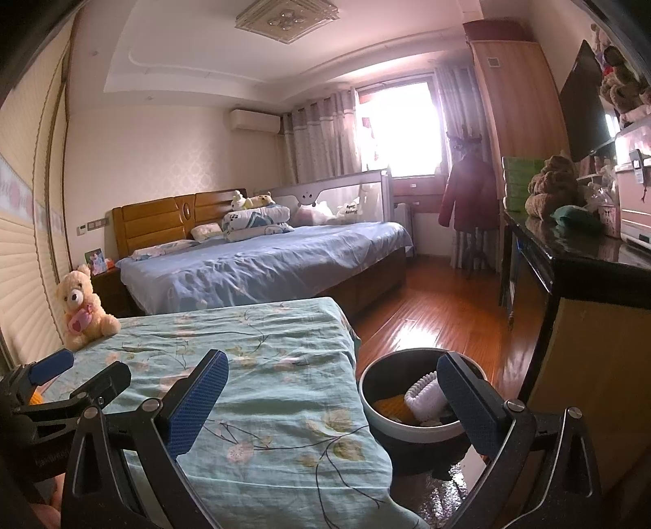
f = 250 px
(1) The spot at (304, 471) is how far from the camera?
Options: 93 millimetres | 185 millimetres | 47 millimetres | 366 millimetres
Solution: 185 millimetres
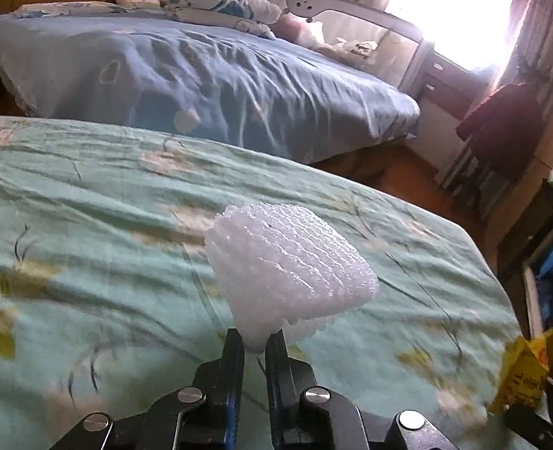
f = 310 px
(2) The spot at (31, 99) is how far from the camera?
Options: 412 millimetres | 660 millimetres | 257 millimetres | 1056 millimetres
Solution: 412 millimetres
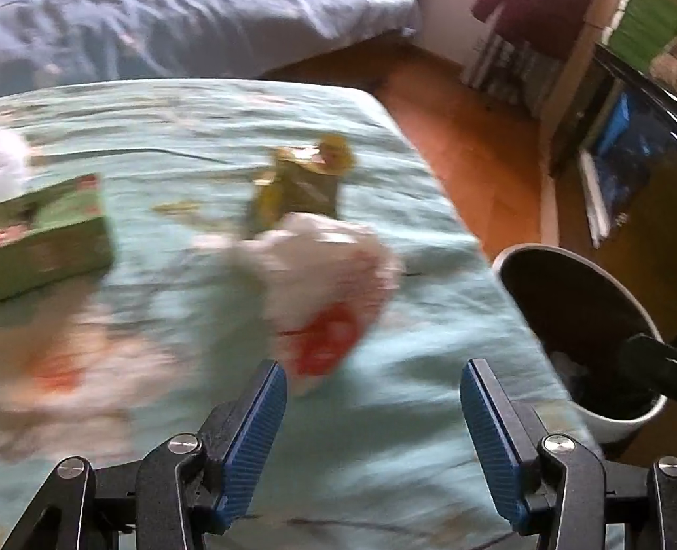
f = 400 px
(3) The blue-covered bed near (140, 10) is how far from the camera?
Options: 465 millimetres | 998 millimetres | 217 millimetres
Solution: 465 millimetres
